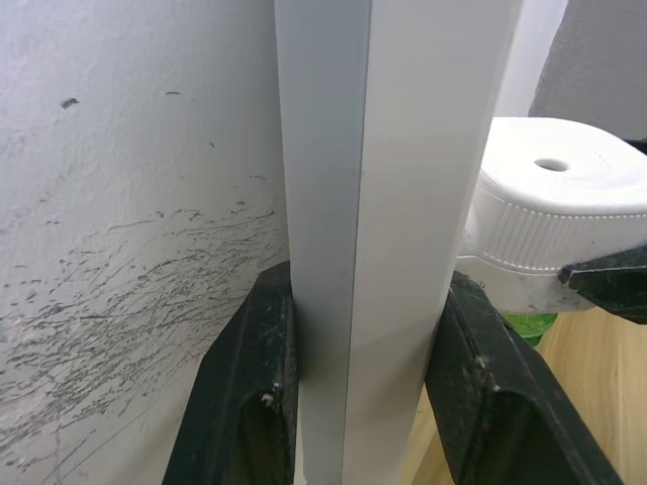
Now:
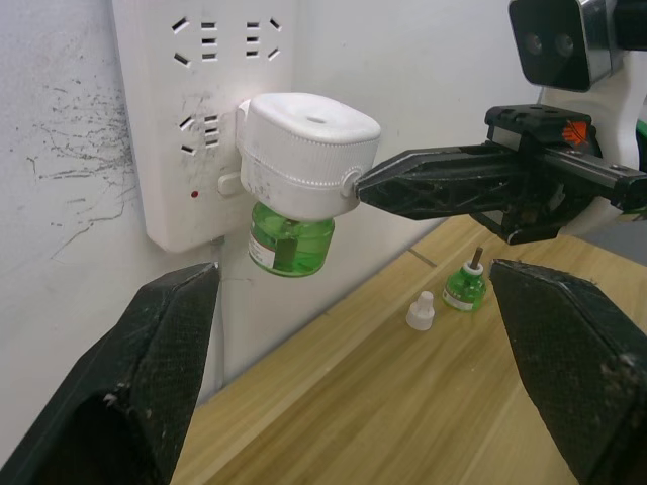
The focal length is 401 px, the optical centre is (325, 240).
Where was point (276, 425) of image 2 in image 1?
out of view
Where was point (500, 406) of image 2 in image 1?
out of view
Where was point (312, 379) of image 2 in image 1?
out of view
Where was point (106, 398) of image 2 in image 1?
on the gripper
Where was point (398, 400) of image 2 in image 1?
out of view
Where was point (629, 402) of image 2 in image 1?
on the gripper
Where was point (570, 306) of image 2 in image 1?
on the gripper
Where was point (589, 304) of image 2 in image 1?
on the gripper
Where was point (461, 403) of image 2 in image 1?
out of view
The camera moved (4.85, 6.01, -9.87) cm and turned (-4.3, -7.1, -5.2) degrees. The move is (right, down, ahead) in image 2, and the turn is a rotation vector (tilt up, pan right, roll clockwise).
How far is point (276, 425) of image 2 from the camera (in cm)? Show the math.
Match in image 1: out of view, so can't triangulate
Depth by eye ≈ 31.6 cm
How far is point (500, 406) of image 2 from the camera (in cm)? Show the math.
Match in image 1: out of view, so can't triangulate
Depth by eye ≈ 35.5 cm
